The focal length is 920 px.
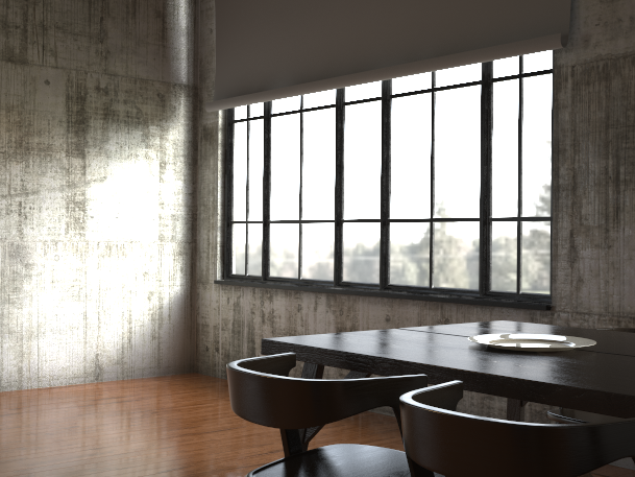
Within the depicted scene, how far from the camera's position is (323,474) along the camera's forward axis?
3368 millimetres

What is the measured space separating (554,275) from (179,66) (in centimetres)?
511

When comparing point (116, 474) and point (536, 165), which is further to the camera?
point (536, 165)

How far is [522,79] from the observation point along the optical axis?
6.61 metres

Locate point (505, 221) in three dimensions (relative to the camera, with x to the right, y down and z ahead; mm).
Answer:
(1379, -122, 6726)

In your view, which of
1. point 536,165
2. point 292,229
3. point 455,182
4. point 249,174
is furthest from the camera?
point 249,174

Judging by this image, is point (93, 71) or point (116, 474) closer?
point (116, 474)

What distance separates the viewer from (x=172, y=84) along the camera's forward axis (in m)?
9.74

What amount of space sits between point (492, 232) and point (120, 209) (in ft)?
13.7

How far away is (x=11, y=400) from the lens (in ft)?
27.0

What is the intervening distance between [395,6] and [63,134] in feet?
11.6

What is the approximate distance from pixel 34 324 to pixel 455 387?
6.71 m

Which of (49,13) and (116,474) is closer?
(116,474)

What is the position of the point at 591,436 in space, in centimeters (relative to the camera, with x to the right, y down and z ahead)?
(67, 49, 225)

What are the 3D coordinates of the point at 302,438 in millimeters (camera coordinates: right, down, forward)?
(-60, 845, 3917)

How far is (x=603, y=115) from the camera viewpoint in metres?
5.95

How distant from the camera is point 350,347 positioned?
12.3ft

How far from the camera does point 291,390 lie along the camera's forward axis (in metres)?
2.98

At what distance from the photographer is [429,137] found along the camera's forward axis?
7.35 meters

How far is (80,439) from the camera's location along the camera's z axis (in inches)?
261

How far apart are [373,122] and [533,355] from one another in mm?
4613

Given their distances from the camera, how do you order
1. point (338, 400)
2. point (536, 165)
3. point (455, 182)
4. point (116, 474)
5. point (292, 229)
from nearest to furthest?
point (338, 400) < point (116, 474) < point (536, 165) < point (455, 182) < point (292, 229)

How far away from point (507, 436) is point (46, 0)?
779 cm
